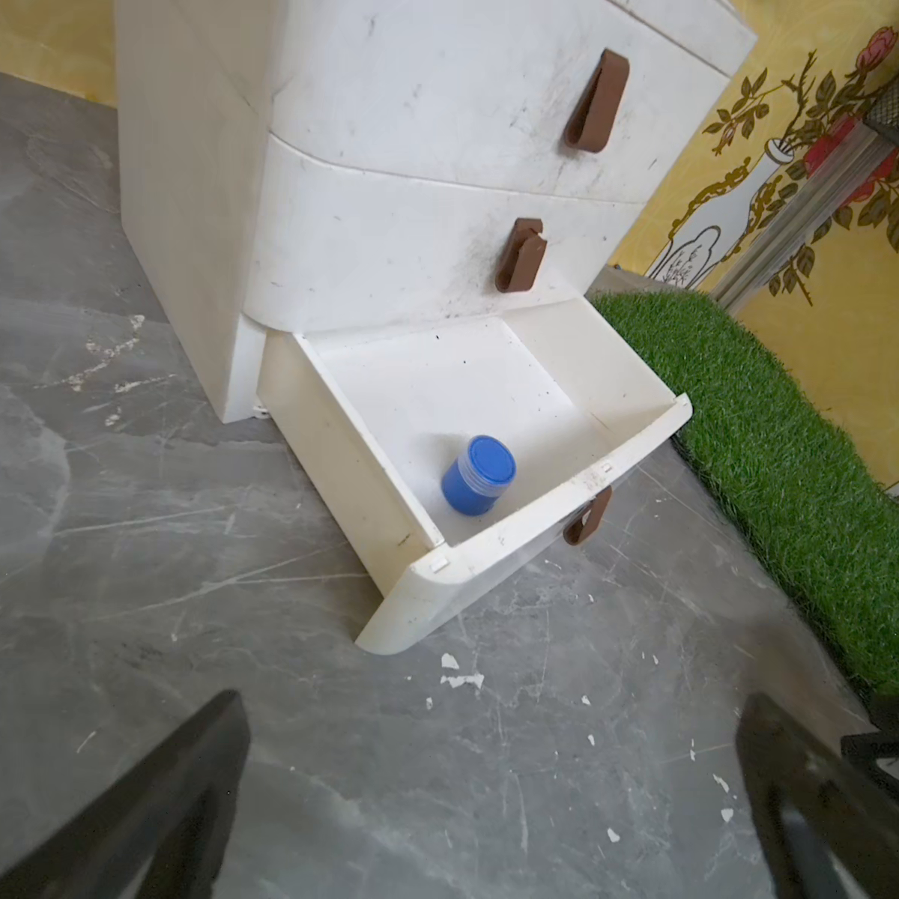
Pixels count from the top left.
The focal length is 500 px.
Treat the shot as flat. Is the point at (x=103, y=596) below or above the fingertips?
above

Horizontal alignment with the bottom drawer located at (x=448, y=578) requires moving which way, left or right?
left

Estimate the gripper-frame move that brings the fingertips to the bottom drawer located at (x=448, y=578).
0.5 inches to the left, 1.6 inches down, 3.2 inches forward

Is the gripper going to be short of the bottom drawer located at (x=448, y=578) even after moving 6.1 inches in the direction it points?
no

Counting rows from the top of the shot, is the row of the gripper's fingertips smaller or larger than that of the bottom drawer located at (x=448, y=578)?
larger

